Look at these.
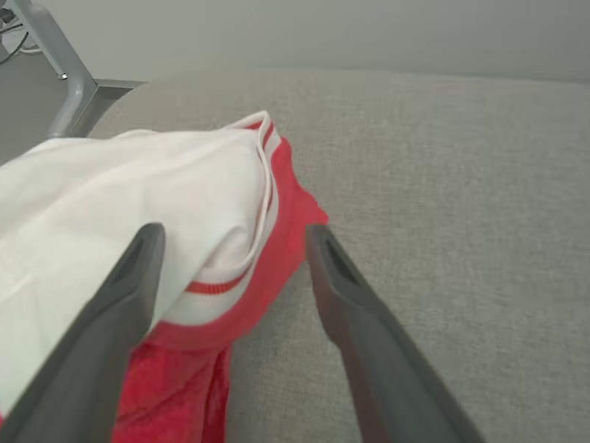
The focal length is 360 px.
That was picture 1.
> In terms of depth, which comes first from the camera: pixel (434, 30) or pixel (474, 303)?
pixel (474, 303)
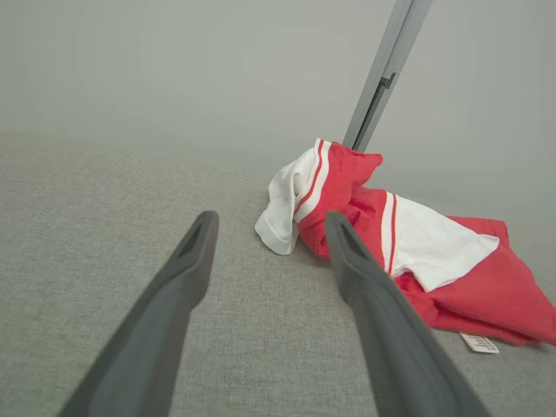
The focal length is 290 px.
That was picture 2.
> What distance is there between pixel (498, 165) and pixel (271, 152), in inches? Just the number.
23.3
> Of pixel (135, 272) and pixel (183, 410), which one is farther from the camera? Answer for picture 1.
pixel (183, 410)
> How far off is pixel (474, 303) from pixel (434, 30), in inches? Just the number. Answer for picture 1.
17.1
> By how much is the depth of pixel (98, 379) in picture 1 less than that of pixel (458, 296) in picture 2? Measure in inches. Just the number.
6.9
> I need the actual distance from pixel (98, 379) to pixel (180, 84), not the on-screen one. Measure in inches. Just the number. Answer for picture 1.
11.1
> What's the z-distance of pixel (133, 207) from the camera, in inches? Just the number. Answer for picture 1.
4.7
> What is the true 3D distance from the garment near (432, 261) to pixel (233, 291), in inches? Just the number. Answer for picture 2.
7.6
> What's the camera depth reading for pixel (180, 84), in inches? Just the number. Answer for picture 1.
11.5
